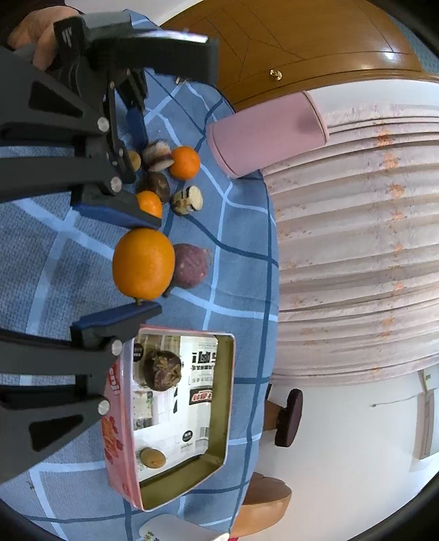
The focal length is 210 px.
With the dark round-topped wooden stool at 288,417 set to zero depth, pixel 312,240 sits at -25.3 cm.
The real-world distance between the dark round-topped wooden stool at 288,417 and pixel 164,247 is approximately 197.3 cm.
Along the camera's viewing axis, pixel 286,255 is 119.4 cm out.
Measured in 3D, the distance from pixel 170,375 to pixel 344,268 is 124.0 cm.
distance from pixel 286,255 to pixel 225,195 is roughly 93.0 cm
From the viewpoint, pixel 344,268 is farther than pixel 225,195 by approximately 67.7 cm.
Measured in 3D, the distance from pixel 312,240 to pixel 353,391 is 192.2 cm.
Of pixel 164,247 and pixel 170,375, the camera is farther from pixel 170,375.
